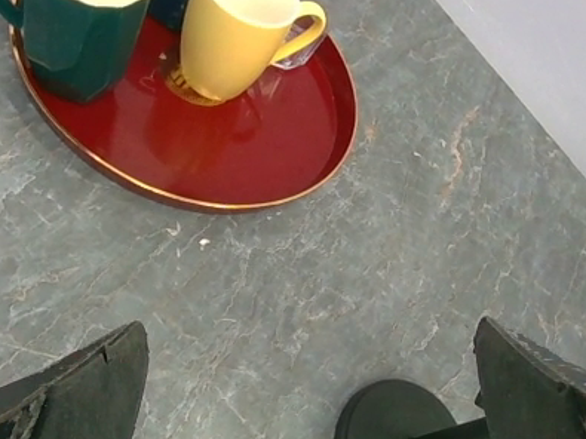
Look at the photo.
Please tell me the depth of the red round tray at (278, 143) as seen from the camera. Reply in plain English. The range from the camera to the red round tray at (278, 143) is 20.7 inches.
